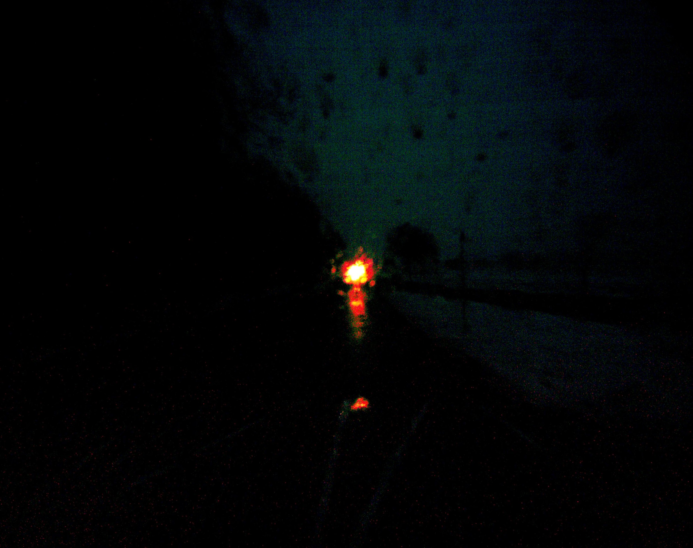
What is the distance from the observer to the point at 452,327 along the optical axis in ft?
20.4

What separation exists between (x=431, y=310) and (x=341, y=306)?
15.6 feet

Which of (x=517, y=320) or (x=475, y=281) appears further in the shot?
(x=475, y=281)

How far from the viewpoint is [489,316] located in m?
7.27

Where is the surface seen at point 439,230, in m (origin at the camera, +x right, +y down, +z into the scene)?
(8.86, -4.46, 23.41)

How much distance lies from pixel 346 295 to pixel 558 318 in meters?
11.9

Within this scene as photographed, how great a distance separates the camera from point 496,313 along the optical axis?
7691mm

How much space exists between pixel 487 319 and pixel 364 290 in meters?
14.2

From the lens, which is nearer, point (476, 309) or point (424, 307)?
point (476, 309)

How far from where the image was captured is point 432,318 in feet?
24.4

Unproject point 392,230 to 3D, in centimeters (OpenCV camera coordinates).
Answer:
(848, -875, 4579)

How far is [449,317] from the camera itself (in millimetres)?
7252

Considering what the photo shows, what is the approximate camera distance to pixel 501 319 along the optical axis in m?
6.89

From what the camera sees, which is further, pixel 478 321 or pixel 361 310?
pixel 361 310

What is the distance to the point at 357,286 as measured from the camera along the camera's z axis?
25.9 meters

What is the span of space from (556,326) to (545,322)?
59 centimetres

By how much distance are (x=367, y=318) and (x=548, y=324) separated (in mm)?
5139

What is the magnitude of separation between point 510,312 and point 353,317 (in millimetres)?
5261

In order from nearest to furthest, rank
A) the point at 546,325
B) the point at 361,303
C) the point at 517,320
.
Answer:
the point at 546,325 < the point at 517,320 < the point at 361,303

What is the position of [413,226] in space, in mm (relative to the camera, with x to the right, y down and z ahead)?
(12363, -9540, 46091)

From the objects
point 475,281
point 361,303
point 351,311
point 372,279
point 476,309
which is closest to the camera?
point 476,309

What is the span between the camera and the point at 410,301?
11.2 meters

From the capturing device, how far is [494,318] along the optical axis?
23.1 ft
